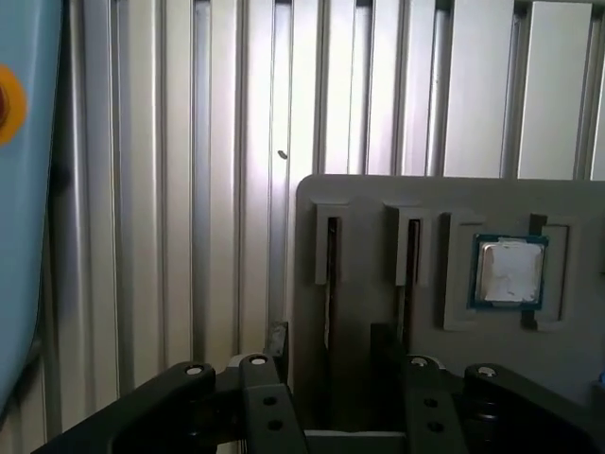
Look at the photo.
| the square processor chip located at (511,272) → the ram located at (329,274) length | 3.5 inches. |
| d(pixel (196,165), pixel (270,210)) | 1.7 inches. |
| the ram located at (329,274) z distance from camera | 7.4 inches. |
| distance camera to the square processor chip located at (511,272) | 7.0 inches. |
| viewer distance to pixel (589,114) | 7.5 inches. |
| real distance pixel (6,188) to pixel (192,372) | 4.7 inches. |
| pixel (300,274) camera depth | 7.5 inches. |
